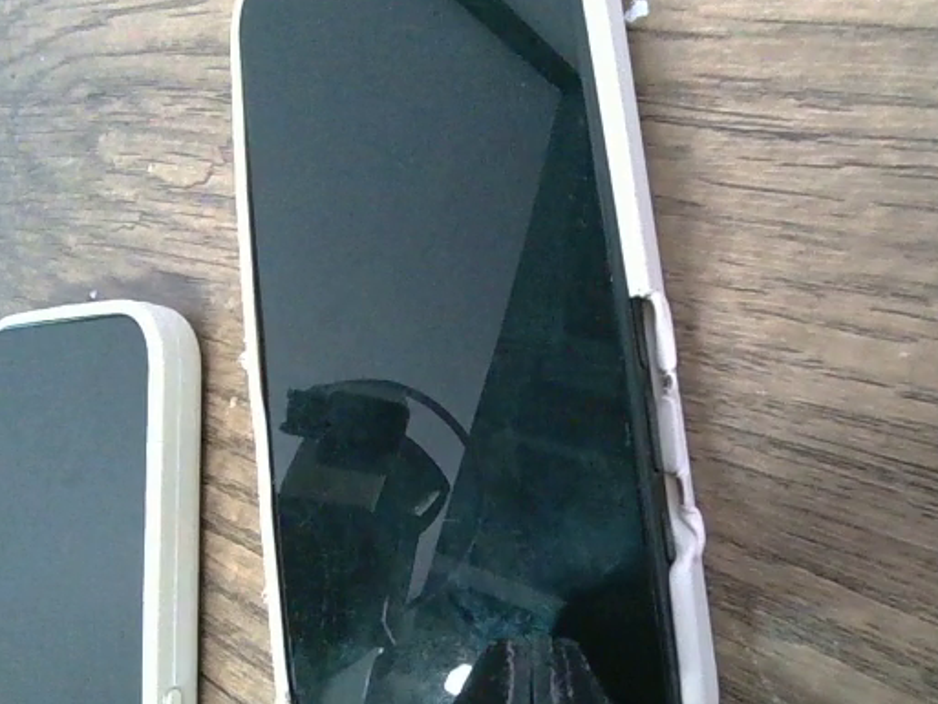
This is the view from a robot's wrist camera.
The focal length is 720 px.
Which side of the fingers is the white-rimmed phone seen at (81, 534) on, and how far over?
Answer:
left by 3.9 inches
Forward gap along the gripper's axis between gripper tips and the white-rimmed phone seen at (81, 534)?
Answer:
2.3 inches
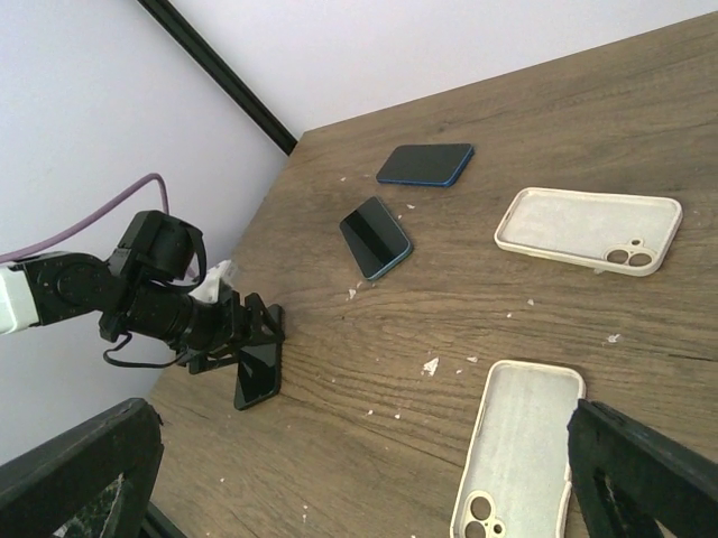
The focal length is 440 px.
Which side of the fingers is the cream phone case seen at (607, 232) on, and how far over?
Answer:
right by 8.7 inches
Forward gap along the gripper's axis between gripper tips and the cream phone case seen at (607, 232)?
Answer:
11.8 inches
